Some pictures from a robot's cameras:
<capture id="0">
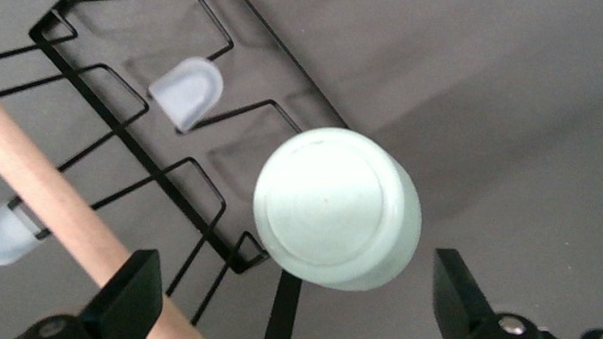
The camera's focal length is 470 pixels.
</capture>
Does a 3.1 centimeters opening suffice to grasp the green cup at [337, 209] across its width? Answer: No
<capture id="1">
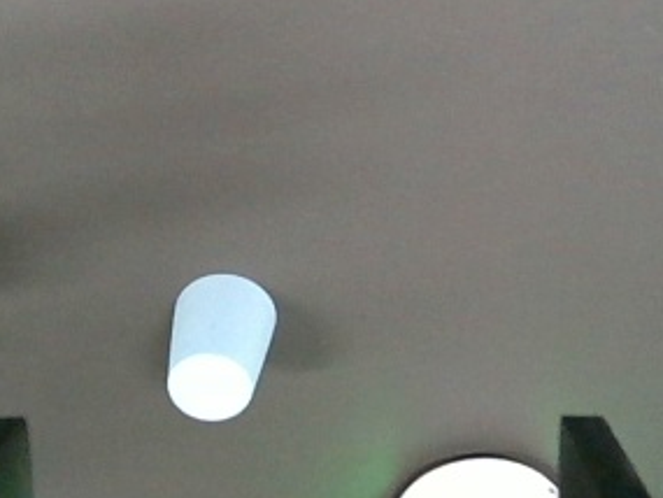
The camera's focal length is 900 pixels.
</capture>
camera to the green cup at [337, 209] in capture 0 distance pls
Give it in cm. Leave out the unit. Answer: 16.2
